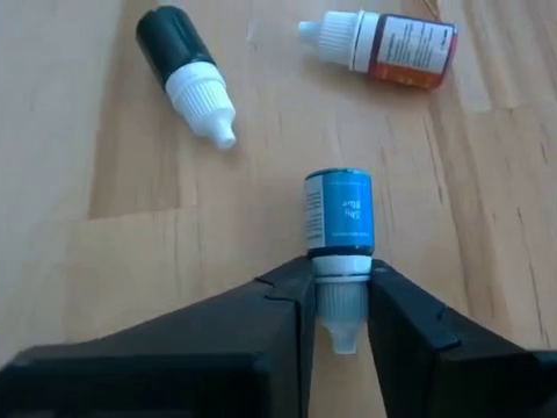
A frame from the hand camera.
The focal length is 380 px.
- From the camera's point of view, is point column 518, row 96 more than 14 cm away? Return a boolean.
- false
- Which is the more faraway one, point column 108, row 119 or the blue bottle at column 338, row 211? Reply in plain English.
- Ranking point column 108, row 119 and the blue bottle at column 338, row 211 by depth, the farther comes out as point column 108, row 119.
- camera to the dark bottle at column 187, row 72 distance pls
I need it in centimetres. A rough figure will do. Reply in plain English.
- The range from the camera to the dark bottle at column 187, row 72 is 10 cm.
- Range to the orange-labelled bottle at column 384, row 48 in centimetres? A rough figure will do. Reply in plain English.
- Relative to the camera, the orange-labelled bottle at column 384, row 48 sits at a depth of 10 cm.
